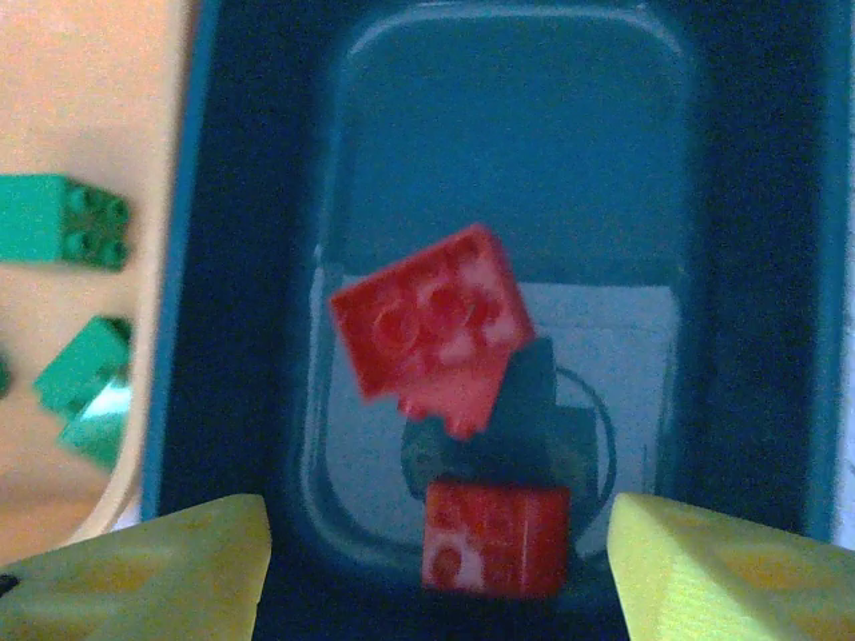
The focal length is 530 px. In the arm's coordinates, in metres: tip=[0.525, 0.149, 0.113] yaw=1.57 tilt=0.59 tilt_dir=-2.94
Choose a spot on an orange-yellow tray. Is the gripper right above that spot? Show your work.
Orange-yellow tray: pixel (147, 80)
Spot straight below the gripper: (473, 455)
Gap right in the picture ≈ -0.132 m
Gap up in the picture ≈ 0.153 m
Picture right, in the arm's axes = (cos(yaw), sin(yaw)) = (cos(1.57), sin(1.57)) = (0.001, 1.000)
Picture up, in the arm's axes = (-sin(yaw), cos(yaw)) = (-1.000, 0.001)
Move = gap right · picture right + gap up · picture up = -0.132 · (0.001, 1.000) + 0.153 · (-1.000, 0.001) = (-0.153, -0.132) m
Target = tip + move = (0.525, 0.149) + (-0.153, -0.132) = (0.372, 0.017) m
Length of the move = √((-0.153)² + (-0.132)²) = 0.202 m
Lined up (within 0.02 m)? 0.202 ≥ 0.02, so no
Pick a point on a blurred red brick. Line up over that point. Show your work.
Blurred red brick: pixel (430, 327)
Spot straight below the gripper: (473, 455)
Gap right in the picture ≈ -0.010 m
Gap up in the picture ≈ 0.042 m
Picture right, in the arm's axes = (cos(yaw), sin(yaw)) = (cos(1.57), sin(1.57)) = (0.001, 1.000)
Picture up, in the arm's axes = (-sin(yaw), cos(yaw)) = (-1.000, 0.001)
Move = gap right · picture right + gap up · picture up = -0.010 · (0.001, 1.000) + 0.042 · (-1.000, 0.001) = (-0.042, -0.010) m
Target = tip + move = (0.525, 0.149) + (-0.042, -0.010) = (0.483, 0.139) m
Length of the move = √((-0.042)² + (-0.010)²) = 0.043 m
Lined up before moving (within 0.02 m)? 0.043 ≥ 0.02, so no
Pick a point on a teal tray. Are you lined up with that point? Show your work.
Teal tray: pixel (748, 160)
Spot straight below the gripper: (473, 455)
Gap right in the picture ≈ 0.084 m
Gap up in the picture ≈ 0.087 m
Picture right, in the arm's axes = (cos(yaw), sin(yaw)) = (cos(1.57), sin(1.57)) = (0.001, 1.000)
Picture up, in the arm's axes = (-sin(yaw), cos(yaw)) = (-1.000, 0.001)
Move = gap right · picture right + gap up · picture up = 0.084 · (0.001, 1.000) + 0.087 · (-1.000, 0.001) = (-0.087, 0.084) m
Target = tip + move = (0.525, 0.149) + (-0.087, 0.084) = (0.438, 0.233) m
Length of the move = √((-0.087)² + 0.084²) = 0.121 m
Lined up (within 0.02 m)? 0.121 ≥ 0.02, so no
